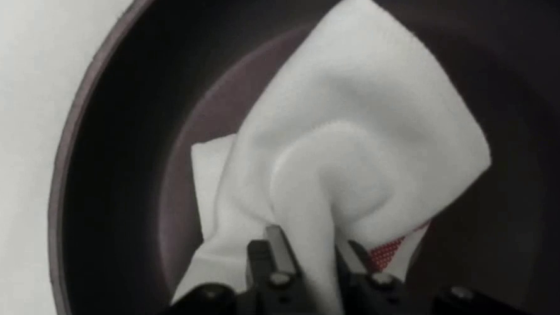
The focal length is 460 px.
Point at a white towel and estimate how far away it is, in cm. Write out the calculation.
Position in the image: (359, 152)
Endpoints: (242, 125), (394, 238)
Apparent size = sqrt((394 - 242)^2 + (238 - 125)^2) = 189 px
Actual size ≈ 7.0 cm
Distance = focal length * actual size / apparent size = 460 * 7.0 / 189 = 17.0 cm
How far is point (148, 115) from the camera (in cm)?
24.0
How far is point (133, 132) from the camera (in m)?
0.237
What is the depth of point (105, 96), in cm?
21.4
